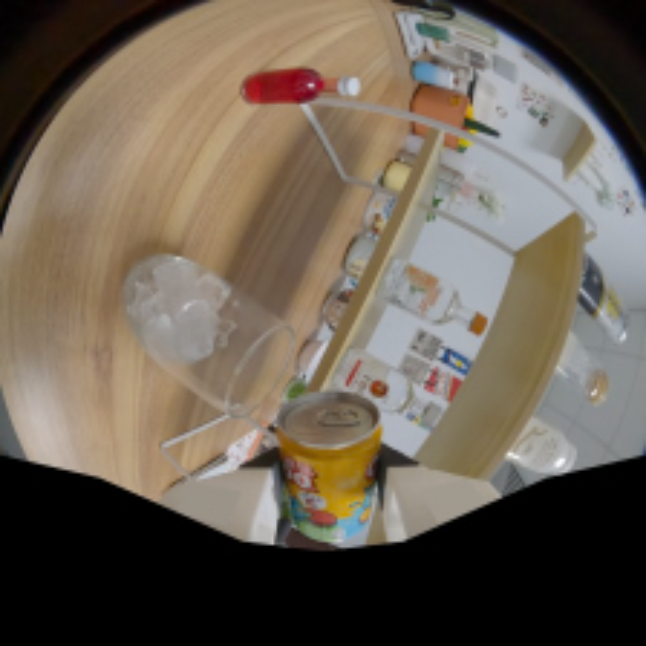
Operator: Estimate how far from the lens the spot at (157, 142) is. In mm, please.
Robot: 108
Operator: Tell which is farther away: the spot at (211, 335) or the spot at (260, 272).
Robot: spot at (260, 272)
Operator: Say whether the spot at (422, 462) is located less than 200 mm from the camera that shot this. Write 1 for yes and 0 for no.
Robot: 0
